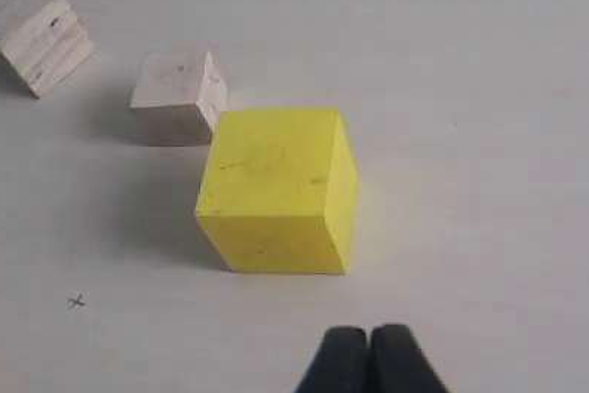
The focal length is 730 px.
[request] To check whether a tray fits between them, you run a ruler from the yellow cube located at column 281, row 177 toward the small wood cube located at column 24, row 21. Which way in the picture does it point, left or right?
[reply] left
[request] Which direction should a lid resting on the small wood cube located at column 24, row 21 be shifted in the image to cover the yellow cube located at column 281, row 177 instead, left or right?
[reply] right
